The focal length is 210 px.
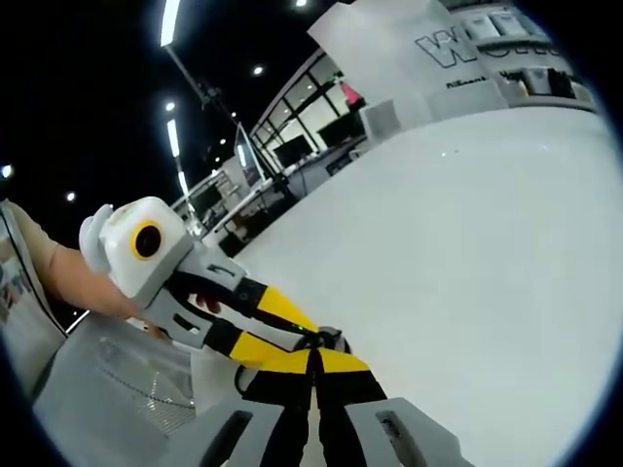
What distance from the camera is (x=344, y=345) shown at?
0.432 feet

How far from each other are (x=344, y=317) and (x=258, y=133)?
4683mm

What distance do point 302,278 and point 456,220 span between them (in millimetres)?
197

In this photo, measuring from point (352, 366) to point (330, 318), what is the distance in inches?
3.68

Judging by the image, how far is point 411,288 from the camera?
15.1cm

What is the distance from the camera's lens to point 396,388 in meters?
0.094

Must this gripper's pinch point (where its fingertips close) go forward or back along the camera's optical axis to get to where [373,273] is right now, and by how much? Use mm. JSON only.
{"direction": "forward", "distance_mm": 68}

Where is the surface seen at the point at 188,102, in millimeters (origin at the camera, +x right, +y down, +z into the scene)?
(-1693, -1972, 1871)

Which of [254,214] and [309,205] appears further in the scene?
[254,214]

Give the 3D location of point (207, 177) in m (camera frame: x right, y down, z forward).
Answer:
(-2.363, -1.583, 3.978)

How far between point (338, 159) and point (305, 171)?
34.8cm

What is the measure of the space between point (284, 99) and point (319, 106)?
781 millimetres

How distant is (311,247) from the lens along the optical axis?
322mm

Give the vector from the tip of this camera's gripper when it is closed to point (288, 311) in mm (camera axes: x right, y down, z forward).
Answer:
(-22, -17, 15)

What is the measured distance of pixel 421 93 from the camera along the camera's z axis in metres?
1.182

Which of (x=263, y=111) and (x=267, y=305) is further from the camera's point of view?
(x=263, y=111)

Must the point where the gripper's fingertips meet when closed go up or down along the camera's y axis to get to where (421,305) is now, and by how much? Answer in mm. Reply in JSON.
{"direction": "up", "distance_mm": 20}

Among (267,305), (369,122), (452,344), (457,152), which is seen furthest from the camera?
(369,122)

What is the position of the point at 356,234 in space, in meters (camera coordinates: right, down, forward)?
(0.059, -0.018, 0.276)

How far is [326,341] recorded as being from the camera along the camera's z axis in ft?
0.425

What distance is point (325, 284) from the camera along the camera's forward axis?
0.735 ft

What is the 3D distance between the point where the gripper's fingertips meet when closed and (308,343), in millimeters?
12

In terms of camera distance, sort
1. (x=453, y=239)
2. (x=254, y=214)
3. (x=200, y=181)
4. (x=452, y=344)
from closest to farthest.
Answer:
(x=452, y=344) → (x=453, y=239) → (x=254, y=214) → (x=200, y=181)

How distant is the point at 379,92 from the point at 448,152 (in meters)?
1.739

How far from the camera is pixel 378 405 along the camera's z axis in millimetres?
51

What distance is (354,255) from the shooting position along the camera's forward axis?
0.238 m

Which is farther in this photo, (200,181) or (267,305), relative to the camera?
(200,181)
